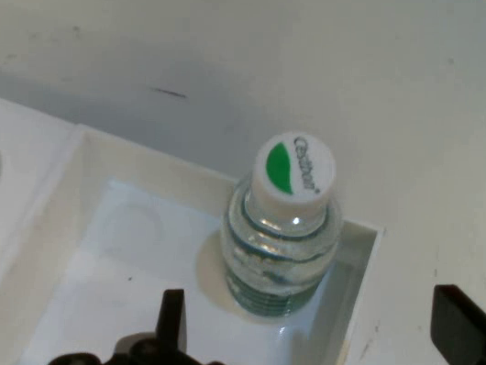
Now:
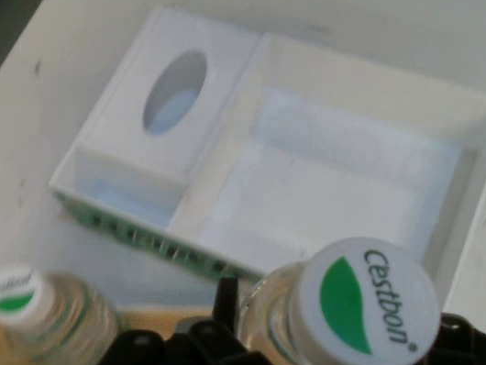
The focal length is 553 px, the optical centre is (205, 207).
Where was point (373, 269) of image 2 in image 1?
moved
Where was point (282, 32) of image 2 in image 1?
[128, 102]
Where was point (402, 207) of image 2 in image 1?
[260, 339]
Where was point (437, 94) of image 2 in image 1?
hidden
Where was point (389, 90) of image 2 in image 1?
hidden
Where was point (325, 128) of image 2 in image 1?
[172, 232]
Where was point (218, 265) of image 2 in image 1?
out of view
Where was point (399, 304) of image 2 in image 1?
moved
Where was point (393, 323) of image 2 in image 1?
moved
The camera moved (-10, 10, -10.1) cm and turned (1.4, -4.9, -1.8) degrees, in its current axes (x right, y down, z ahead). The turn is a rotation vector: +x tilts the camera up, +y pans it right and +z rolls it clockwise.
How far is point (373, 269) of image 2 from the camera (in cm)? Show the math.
Match in image 1: it moved, so can't triangulate
Depth ≈ 13.1 cm
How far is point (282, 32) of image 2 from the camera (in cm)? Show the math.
Match in image 1: (128, 102)
Lens distortion: small
Corrected for the turn = (128, 102) rotated by (-1.4, 4.9, 1.8) degrees = (179, 115)
Shift in x = 179 - 282 = -103 px
Pixels from centre = 179 - 205 = -26 px
Depth = (focal length · move right - pixels from centre · move ahead) / shift = (553 · (-10) - (-26) · (-10.1)) / (-103) = (-5530 - 262.6) / (-103) = -5792.6 / (-103) = 56.2 cm
